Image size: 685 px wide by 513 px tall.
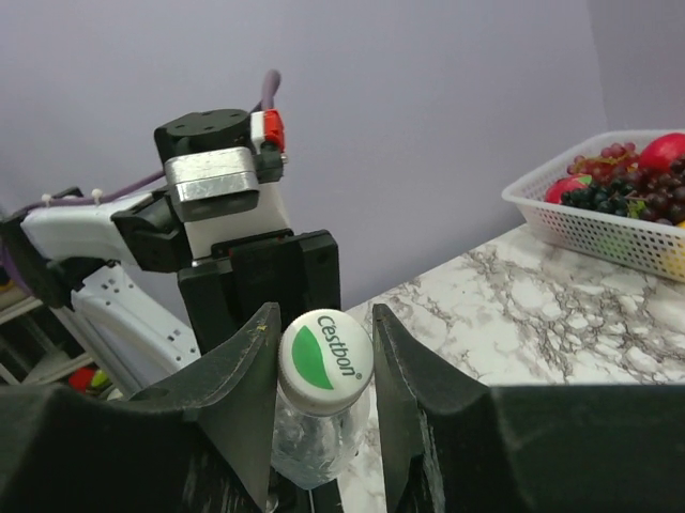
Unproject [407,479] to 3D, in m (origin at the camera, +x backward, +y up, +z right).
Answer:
(-0.072, -0.038, 0.011)

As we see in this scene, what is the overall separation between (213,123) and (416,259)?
23.55 inches

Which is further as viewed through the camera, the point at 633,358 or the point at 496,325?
the point at 496,325

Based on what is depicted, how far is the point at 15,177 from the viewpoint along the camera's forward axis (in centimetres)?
63.1

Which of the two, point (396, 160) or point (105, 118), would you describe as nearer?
point (105, 118)

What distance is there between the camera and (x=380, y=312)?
133 millimetres

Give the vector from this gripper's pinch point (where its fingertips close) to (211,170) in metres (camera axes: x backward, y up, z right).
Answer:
(-0.051, 0.062, -0.058)

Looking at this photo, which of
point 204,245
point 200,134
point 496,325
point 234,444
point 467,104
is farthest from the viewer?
point 467,104

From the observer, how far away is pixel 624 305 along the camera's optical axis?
53.4 cm

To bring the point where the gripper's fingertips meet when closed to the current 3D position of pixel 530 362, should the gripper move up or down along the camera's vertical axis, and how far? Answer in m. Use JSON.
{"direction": "down", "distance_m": 0.109}

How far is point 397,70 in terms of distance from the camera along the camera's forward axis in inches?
27.54

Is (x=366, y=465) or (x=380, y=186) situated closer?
(x=366, y=465)

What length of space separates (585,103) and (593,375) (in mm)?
566

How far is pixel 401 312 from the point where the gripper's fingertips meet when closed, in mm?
584

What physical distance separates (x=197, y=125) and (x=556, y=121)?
73.3cm

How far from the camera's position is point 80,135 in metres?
0.63

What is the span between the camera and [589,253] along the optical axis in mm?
633

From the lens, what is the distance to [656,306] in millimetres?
512

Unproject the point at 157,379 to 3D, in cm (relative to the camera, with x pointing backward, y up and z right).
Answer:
(-79.2, -23.0, -35.6)

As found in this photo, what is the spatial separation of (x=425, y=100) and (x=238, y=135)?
1.748 ft

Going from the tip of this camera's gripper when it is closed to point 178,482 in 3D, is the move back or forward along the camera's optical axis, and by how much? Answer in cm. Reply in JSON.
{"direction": "back", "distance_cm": 9.0}

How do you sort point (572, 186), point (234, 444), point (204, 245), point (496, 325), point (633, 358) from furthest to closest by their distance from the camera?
point (572, 186) > point (496, 325) > point (633, 358) > point (204, 245) > point (234, 444)

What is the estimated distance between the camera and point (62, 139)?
2.053ft

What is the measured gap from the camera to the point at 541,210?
0.65 metres

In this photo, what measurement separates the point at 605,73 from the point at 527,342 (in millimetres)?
557

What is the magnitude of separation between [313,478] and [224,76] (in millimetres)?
612

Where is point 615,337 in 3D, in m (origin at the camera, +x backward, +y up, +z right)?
(-0.497, -0.094, 0.323)
